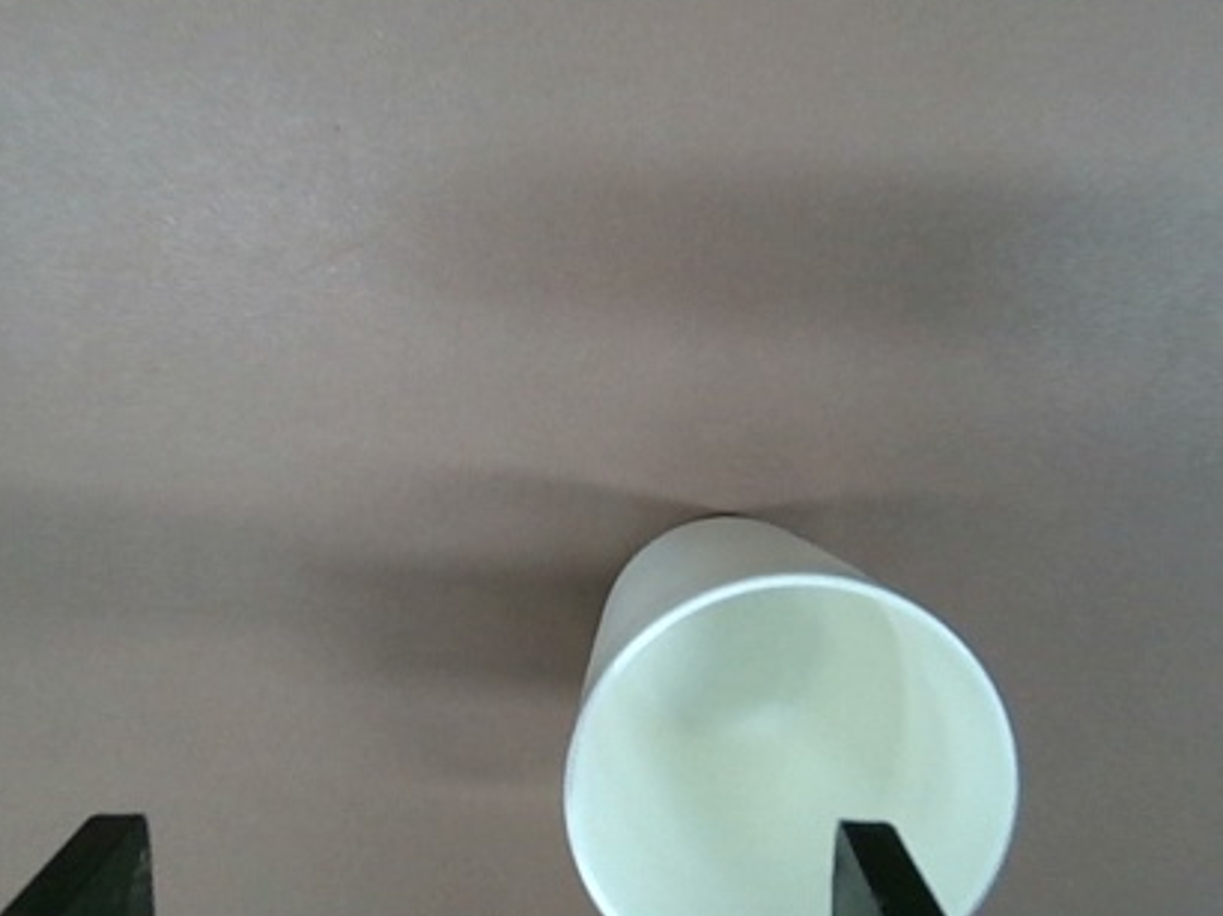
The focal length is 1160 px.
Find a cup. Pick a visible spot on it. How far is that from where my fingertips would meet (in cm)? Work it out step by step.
Where the fingertips would meet: at (491, 882), depth ≈ 16.4 cm
Cup: at (771, 699), depth ≈ 27.5 cm
Forward = object depth - fingertip depth = 27.5 - 16.4 = 11.1 cm
Right of the fingertips ≈ 6.0 cm
Down from the fingertips ≈ -0.2 cm
Total distance = √(forward² + right² + down²) = √(11.1² + 6.0² + (-0.2)²) = 12.6 cm
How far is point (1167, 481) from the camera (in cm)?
27.0
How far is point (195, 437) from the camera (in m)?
0.266
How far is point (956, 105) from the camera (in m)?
0.255
